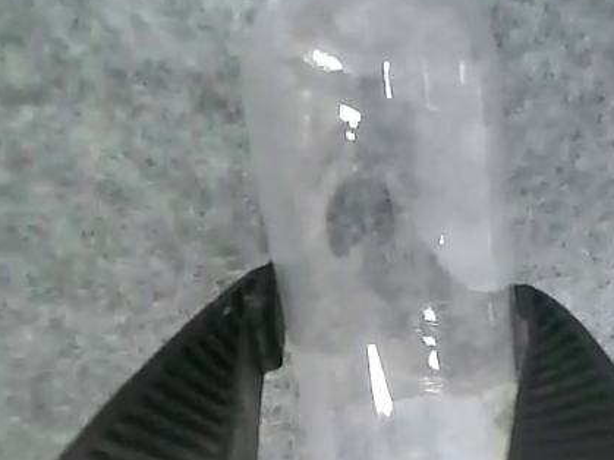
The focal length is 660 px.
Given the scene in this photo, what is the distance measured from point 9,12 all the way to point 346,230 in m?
0.07

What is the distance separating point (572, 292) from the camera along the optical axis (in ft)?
0.46

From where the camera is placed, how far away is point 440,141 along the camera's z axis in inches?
4.59

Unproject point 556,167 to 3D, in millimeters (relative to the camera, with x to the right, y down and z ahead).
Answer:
(51, -13, 131)

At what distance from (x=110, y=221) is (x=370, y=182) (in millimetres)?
48

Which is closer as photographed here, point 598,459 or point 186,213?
point 598,459

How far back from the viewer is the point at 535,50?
12.2cm

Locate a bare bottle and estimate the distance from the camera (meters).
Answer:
[380,177], 0.117 meters

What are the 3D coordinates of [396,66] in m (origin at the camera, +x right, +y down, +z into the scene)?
(0.015, -0.028, 0.111)

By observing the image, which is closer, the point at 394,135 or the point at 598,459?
the point at 598,459

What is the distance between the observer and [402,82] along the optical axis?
0.11 m

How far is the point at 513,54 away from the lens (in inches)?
4.80

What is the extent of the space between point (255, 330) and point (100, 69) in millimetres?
52

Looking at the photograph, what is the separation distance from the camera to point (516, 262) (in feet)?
0.45

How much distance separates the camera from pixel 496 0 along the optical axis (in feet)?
0.39

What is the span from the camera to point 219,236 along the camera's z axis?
0.425 feet

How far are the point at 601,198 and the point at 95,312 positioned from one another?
104 millimetres

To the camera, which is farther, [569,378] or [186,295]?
[186,295]
